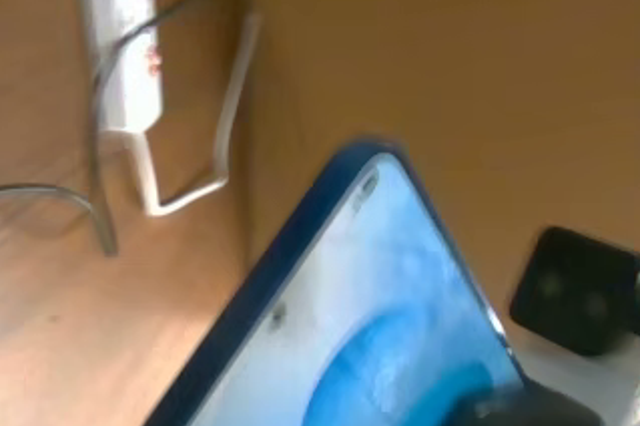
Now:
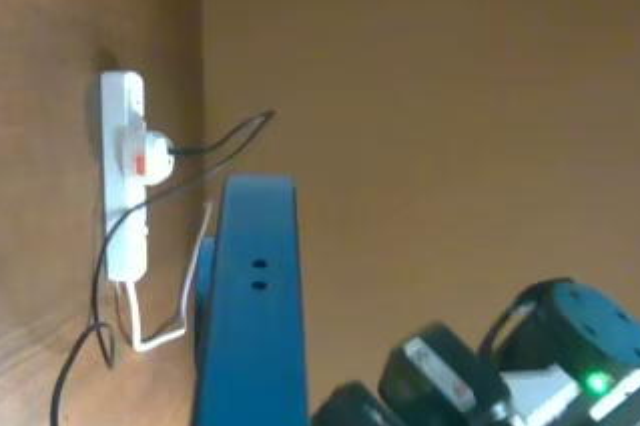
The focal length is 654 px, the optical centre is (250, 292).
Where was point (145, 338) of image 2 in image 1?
[166, 199]
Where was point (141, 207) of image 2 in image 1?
[147, 29]
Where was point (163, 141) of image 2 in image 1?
out of view
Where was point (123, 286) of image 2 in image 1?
[128, 137]
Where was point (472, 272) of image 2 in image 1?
[592, 106]
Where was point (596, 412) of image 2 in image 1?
out of view
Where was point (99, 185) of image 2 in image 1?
out of view
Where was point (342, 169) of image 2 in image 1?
out of view
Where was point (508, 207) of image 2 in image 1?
out of view
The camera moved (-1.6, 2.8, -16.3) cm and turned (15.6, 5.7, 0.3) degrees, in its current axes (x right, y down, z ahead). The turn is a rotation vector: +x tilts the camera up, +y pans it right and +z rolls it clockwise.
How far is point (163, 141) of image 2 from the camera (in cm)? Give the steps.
Match in image 1: out of view, so can't triangulate
Depth ≈ 63.2 cm
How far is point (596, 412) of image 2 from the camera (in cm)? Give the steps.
Match in image 1: out of view, so can't triangulate
Depth ≈ 29.2 cm
